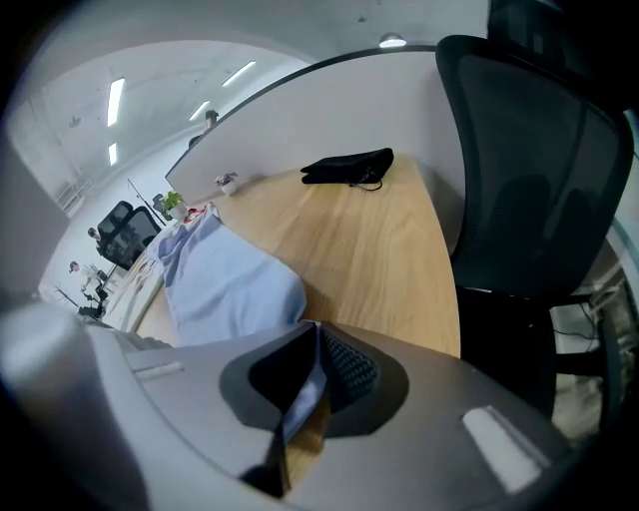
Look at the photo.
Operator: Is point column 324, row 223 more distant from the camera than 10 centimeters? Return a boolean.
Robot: True
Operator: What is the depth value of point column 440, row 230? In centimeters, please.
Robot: 14.0 centimeters
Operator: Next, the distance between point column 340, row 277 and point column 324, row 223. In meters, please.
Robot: 0.092 meters
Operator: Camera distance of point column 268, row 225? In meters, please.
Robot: 0.247 meters
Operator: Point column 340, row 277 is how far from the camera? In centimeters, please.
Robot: 13.8 centimeters
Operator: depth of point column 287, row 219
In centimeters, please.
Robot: 24.1 centimeters
